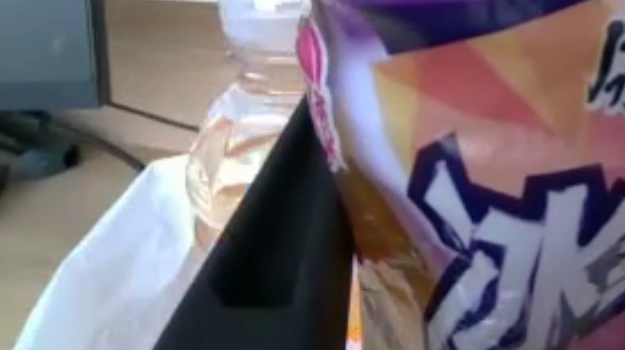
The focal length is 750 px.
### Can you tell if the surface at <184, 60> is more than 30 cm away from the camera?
Yep.

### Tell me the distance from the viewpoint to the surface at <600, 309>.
7.8 cm.

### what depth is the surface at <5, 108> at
44.4 cm.

